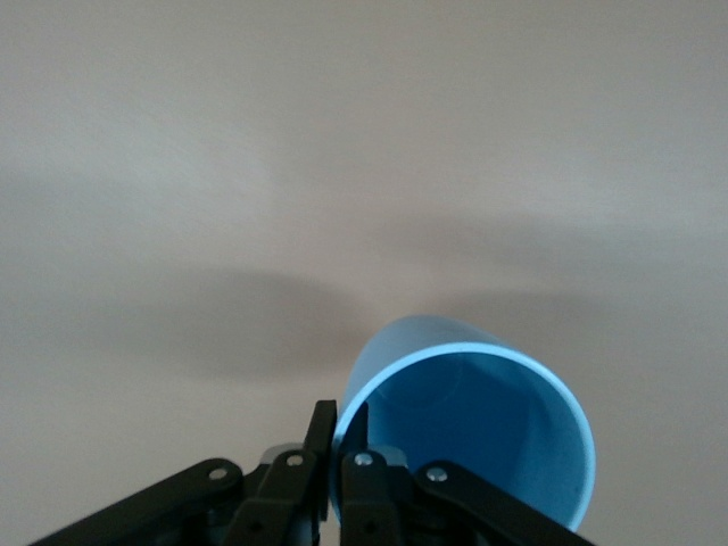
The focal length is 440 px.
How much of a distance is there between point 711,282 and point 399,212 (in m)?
0.23

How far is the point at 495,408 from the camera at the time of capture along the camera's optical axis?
0.641 feet

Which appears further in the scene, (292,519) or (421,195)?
(421,195)

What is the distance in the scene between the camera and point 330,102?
0.28 metres

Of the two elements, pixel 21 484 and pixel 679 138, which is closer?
pixel 679 138

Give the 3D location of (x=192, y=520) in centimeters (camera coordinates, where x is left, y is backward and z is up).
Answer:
(4.0, -10.1, -5.6)

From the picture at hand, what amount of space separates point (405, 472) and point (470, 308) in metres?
0.20

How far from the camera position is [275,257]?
29.1cm

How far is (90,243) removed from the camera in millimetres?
285

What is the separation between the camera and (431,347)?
127 millimetres

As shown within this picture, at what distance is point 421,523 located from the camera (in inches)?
4.27

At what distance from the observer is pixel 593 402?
0.32 meters

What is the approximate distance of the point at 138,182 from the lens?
0.917 ft

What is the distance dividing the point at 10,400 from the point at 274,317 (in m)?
0.19

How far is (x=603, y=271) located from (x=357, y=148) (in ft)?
0.61

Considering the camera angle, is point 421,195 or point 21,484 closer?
point 421,195

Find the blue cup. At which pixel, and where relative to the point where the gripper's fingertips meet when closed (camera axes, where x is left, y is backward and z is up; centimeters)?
[478,433], offset (-6.0, -3.2, -0.7)

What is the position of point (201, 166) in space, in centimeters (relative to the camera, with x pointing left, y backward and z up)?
(10.5, -28.0, 7.1)
